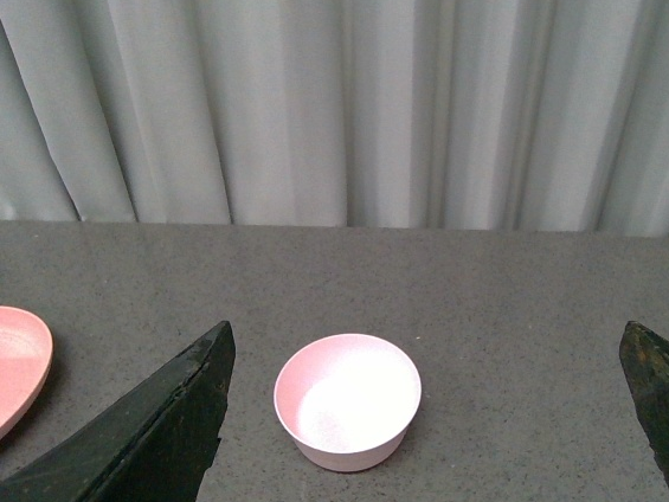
Give the pixel coordinates of a bowl. Answer 'skip' if you can't see it.

[347, 401]

